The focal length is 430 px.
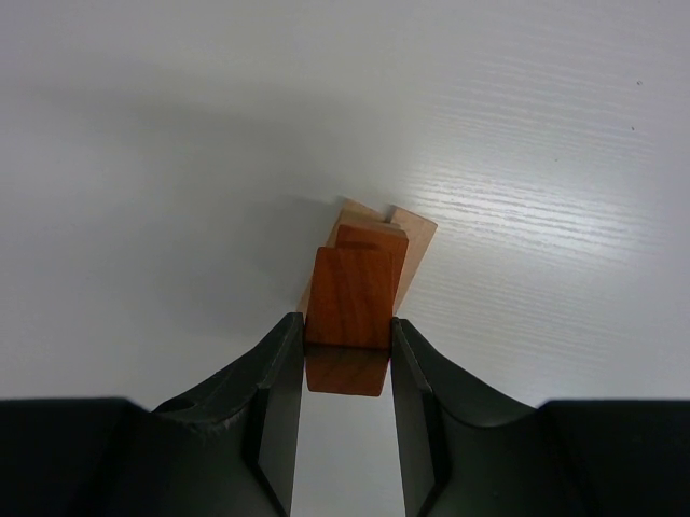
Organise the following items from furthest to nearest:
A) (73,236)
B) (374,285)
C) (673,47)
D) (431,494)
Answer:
(73,236), (673,47), (374,285), (431,494)

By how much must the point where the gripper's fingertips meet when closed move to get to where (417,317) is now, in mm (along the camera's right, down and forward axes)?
(42, 11, 108)

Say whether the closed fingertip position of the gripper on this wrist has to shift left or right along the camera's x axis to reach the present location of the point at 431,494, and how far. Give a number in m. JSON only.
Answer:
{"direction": "right", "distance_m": 0.017}

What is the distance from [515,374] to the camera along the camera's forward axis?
0.260 metres

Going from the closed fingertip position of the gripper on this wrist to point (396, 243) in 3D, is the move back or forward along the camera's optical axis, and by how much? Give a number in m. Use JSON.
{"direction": "forward", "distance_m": 0.030}

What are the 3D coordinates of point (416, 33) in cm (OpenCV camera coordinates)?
(3.4, -12.4, 22.7)

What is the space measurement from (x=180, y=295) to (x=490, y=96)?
0.710ft

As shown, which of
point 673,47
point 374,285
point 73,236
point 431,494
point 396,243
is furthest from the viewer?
point 73,236

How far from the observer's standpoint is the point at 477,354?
25.9 cm

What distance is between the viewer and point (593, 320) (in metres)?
0.250

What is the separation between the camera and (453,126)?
0.769 feet

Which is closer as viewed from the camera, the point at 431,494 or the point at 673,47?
the point at 431,494

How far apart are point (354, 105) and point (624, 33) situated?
0.147 metres

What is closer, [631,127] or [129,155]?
[631,127]

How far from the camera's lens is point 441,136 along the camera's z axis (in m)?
0.236

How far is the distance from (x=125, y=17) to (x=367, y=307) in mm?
221

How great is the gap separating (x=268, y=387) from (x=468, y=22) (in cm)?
22.2

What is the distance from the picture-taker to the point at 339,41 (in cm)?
23.0

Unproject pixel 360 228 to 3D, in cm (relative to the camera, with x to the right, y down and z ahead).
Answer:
(0.3, -1.5, 18.8)

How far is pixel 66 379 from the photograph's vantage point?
0.281 m

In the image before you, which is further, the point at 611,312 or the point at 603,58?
the point at 611,312

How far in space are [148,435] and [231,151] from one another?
0.737ft

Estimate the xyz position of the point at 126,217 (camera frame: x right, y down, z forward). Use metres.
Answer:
(-0.138, -0.028, 0.256)

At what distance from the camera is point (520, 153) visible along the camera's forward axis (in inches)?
9.25

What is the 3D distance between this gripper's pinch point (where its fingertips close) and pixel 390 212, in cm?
11.2

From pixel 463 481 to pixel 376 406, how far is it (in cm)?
22.1

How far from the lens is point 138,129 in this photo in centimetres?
24.6
